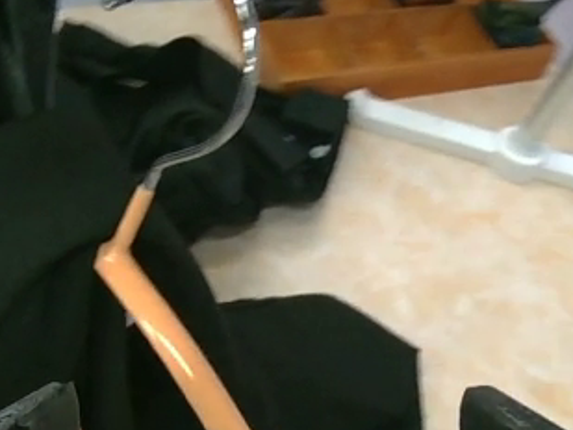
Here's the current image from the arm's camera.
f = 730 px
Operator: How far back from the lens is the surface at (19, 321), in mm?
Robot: approximately 208 millimeters
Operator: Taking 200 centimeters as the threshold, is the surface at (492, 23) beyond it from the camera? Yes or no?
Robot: no
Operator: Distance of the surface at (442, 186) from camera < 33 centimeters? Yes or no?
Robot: no
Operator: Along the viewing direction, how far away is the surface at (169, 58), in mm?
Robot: approximately 636 millimeters
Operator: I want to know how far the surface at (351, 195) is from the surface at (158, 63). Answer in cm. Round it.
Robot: approximately 22 centimeters
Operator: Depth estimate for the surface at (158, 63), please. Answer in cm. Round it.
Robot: approximately 65 centimeters
